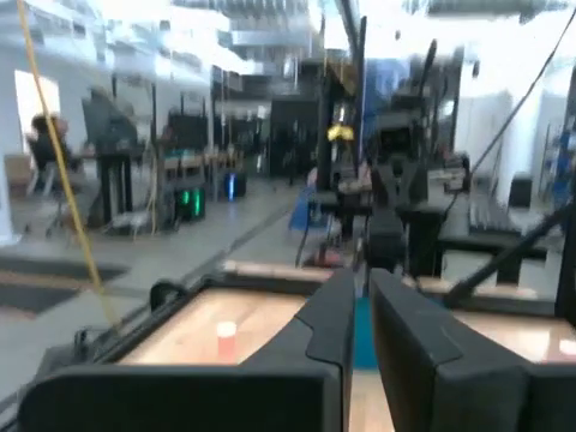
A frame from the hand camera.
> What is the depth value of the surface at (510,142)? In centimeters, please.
Roughly 323.8 cm from the viewpoint.
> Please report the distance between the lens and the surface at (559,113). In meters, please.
3.093 m from the camera.
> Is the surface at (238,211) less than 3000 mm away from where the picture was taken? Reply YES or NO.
NO.
